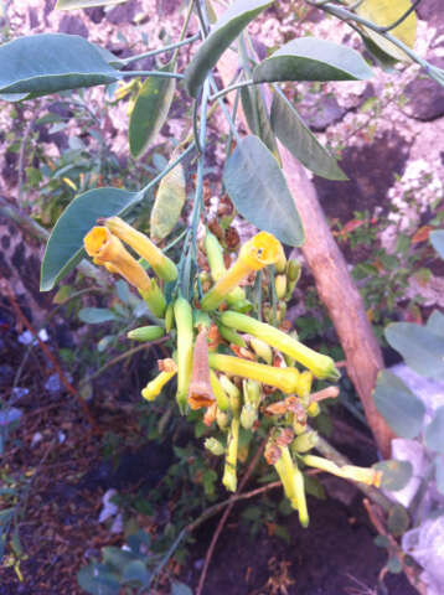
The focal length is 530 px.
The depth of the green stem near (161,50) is 0.180 meters.
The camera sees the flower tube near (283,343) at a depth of 0.162 meters.
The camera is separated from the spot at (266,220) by 0.156 meters.
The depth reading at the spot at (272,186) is 0.159 meters.
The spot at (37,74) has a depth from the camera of 0.144 meters.
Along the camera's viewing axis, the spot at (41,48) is 0.148 meters out.
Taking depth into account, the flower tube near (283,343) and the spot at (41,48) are 0.109 meters apart.
